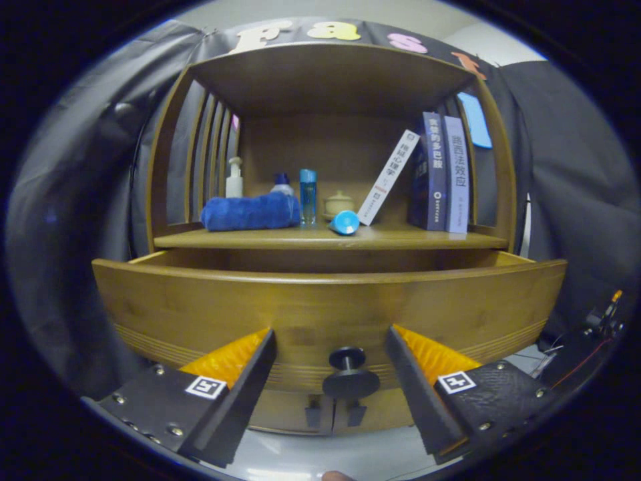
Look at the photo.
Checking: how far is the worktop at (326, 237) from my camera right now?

~10.3 inches

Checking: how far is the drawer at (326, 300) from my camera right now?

~5.5 inches

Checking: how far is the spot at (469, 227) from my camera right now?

~13.7 inches

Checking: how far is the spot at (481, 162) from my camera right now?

~23.1 inches

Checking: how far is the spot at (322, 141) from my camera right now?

~22.0 inches

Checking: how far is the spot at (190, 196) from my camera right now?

~13.7 inches

